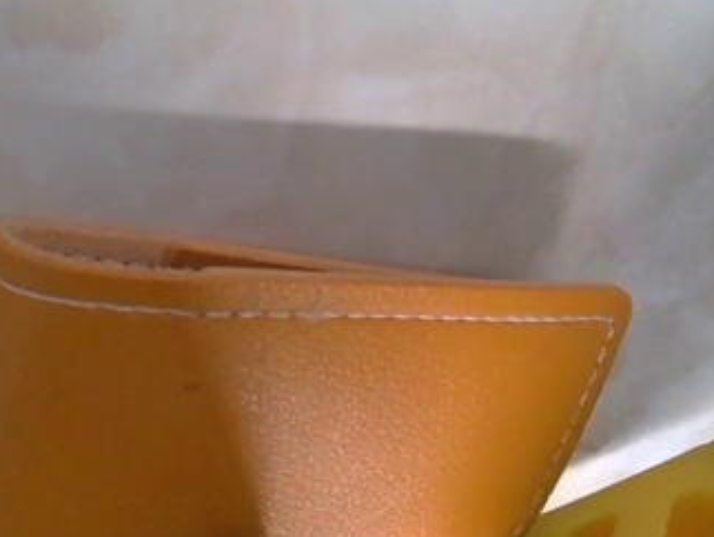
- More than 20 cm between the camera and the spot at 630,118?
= No
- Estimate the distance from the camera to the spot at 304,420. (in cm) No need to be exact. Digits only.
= 8
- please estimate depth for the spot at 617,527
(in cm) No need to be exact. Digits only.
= 12
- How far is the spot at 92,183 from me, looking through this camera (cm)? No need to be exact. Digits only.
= 8
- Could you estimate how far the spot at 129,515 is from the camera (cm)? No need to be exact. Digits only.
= 8
